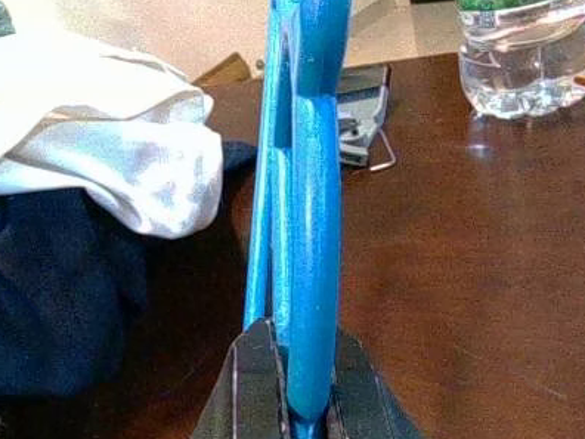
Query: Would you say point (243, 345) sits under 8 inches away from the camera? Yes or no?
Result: yes
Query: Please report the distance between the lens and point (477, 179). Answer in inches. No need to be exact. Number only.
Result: 15
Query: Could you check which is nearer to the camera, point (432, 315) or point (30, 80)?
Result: point (30, 80)
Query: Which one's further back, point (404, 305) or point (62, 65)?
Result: point (404, 305)
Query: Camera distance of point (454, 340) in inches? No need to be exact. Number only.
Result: 11
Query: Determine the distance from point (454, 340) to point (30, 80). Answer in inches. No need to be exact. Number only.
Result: 8
